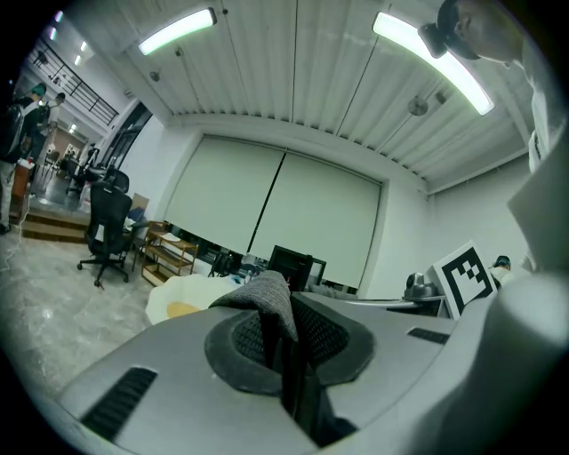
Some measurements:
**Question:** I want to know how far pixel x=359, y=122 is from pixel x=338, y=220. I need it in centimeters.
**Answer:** 141 centimeters

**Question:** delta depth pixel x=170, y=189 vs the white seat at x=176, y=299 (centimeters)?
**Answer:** 89 centimeters

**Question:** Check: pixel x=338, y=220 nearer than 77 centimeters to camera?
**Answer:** No

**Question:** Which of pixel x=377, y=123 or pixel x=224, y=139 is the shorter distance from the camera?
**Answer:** Pixel x=377, y=123

